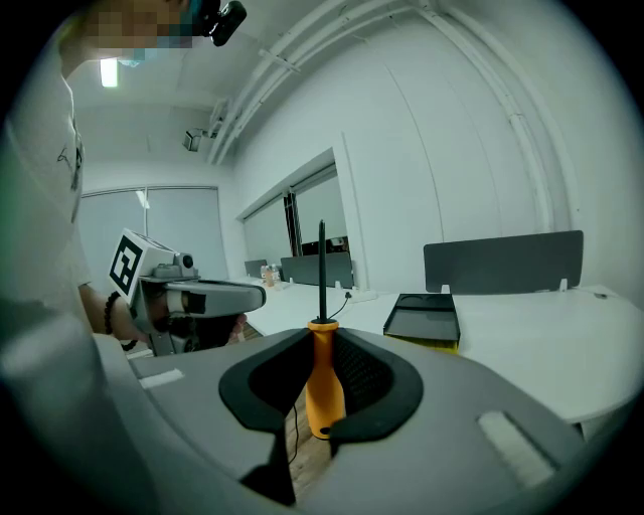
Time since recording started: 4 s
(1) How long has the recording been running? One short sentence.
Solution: The recording has been running for 4 s.
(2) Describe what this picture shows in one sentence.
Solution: A gripper with black fingers holds an orange-handled tool upright in a white room with white desks, while a person on the left holds another gripper device.
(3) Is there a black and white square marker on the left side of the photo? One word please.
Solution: Yes
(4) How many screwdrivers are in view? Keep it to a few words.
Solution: One screwdriver
(5) Of the spot at pixel (239, 216) and the screwdriver @ (323, 386), which sits deeper in the scene? Answer in JSON.
Solution: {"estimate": "spot at pixel (239, 216)"}
(6) Compute the norm of the vector from the spot @ (424, 313) to the spot at pixel (239, 216). Report lengths in millimeters. Answer in JSON.
Solution: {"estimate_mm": 2760}
